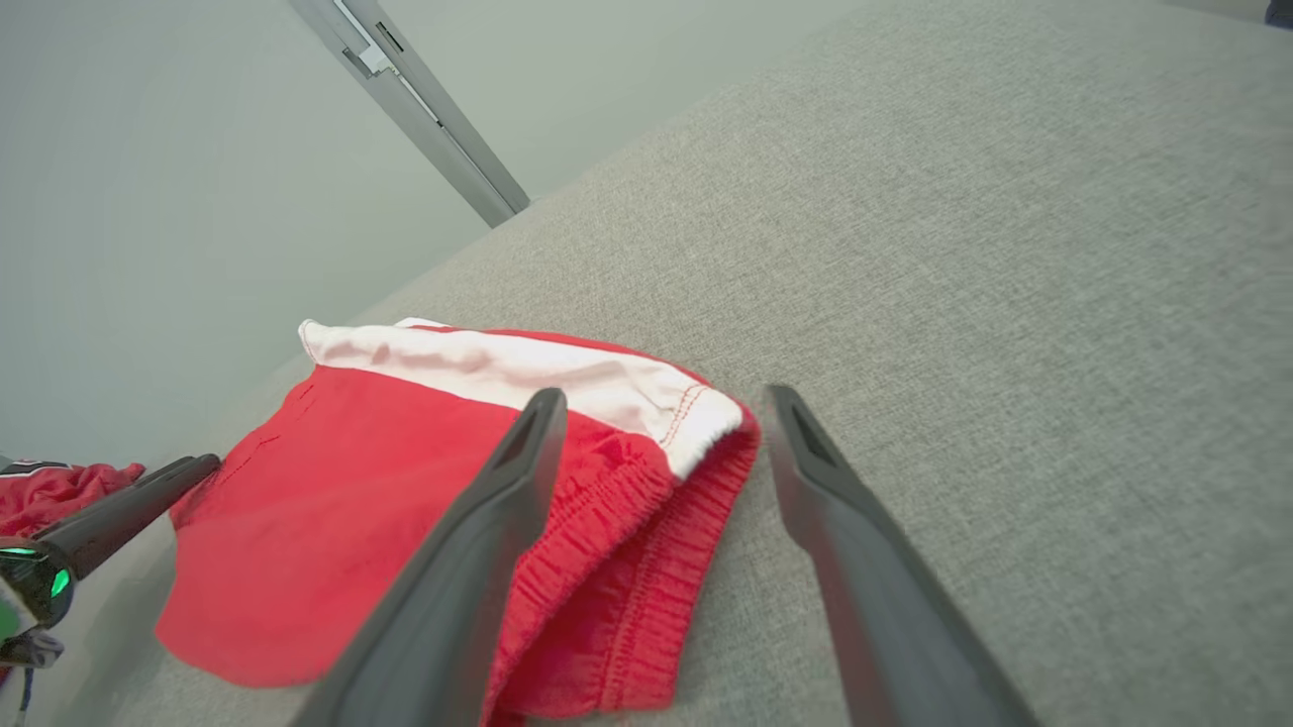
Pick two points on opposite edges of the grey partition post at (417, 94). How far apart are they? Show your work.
True size ≈ 6.9 cm
Edges: (391, 117), (435, 80)
Size in pixels = sqrt((435 - 391)^2 + (117 - 80)^2) = 57 px
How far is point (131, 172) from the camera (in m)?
0.547
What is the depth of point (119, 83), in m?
0.491
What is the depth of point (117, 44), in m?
0.470
